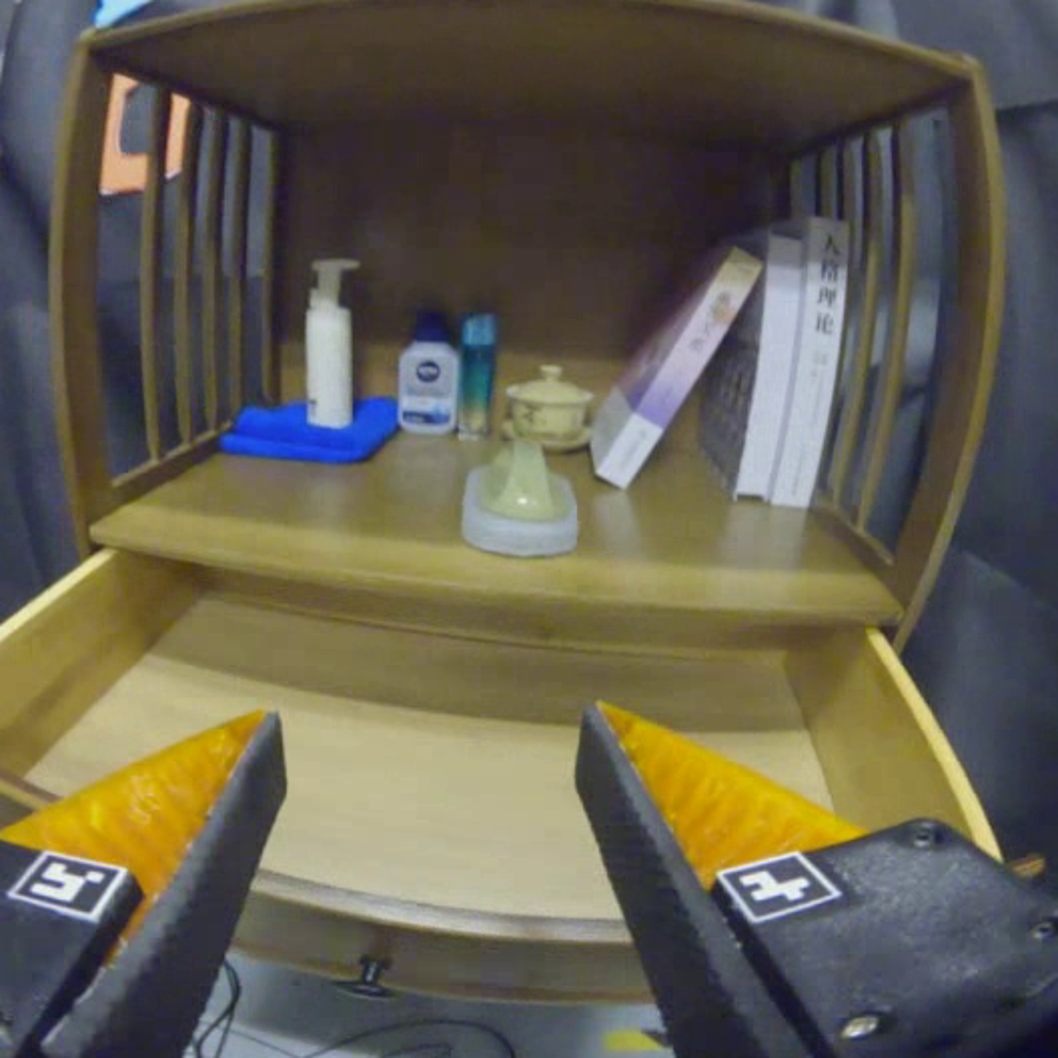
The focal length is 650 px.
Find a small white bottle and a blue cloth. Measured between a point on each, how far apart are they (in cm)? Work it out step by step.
Small white bottle: pixel (429, 363), depth: about 63.4 cm
Blue cloth: pixel (269, 433), depth: about 57.1 cm
Offset in the image plane: about 16.7 cm
Depth offset = 63.4 - 57.1 = 6.3 cm
Total distance = sqrt(offset in the image plane^2 + depth offset^2) = sqrt(16.7^2 + 6.3^2) = 17.8 cm
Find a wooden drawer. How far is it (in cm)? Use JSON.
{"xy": [429, 870], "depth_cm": 26.6}
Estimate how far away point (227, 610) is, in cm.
49.8
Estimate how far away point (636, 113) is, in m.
0.457
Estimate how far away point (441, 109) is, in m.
0.502
